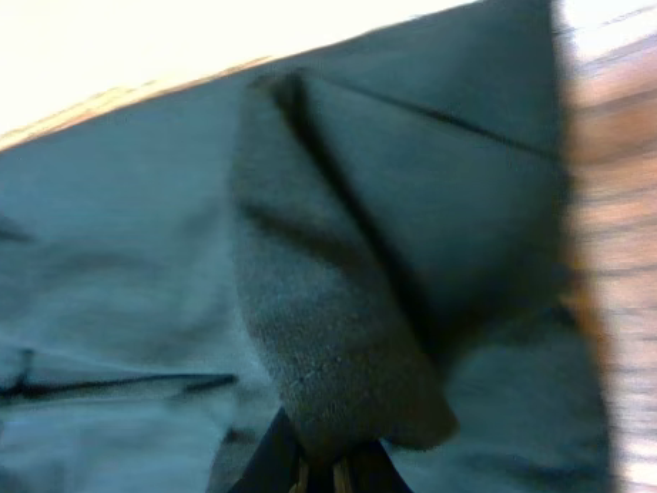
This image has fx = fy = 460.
range to point (7, 359) (m) ... 0.219
closest to lens, point (557, 66) or point (167, 267) ... point (557, 66)
point (586, 278) → point (7, 359) length (m) ... 0.247
nearer of point (99, 87) and point (240, 151) ... point (240, 151)
camera-to-point (586, 278) distance (m) ... 0.118
